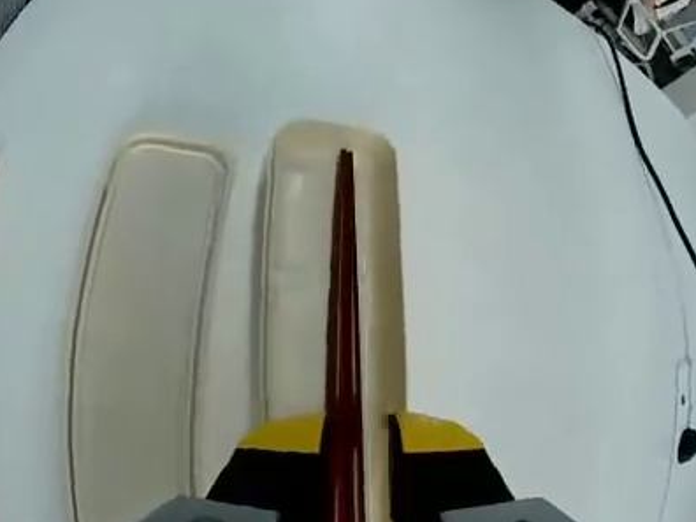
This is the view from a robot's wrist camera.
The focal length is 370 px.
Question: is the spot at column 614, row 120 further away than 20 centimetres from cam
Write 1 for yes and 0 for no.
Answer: 1

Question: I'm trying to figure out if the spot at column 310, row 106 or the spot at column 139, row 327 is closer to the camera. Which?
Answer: the spot at column 139, row 327

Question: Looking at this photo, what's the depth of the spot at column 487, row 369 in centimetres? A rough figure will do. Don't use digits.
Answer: seventeen centimetres

